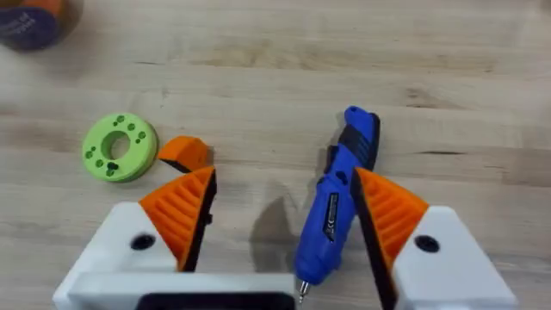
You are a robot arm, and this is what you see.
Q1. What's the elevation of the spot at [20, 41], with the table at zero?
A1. 0.025 m

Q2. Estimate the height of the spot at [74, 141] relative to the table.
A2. 0.000 m

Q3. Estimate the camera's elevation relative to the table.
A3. 0.375 m

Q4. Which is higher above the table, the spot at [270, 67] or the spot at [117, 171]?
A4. The spot at [117, 171]

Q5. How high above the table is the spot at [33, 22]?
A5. 0.042 m

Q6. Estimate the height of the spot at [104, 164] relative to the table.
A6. 0.026 m

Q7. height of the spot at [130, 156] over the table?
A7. 0.024 m

